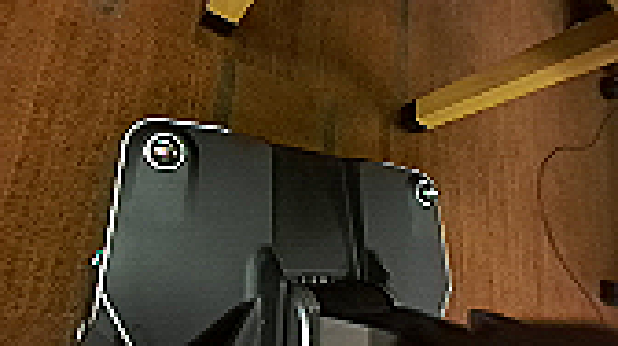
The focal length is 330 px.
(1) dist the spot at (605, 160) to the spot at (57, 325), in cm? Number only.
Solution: 273.5
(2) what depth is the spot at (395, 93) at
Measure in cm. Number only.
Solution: 119.3
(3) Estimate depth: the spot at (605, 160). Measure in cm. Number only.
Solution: 206.2
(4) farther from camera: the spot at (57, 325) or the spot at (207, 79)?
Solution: spot at (207, 79)
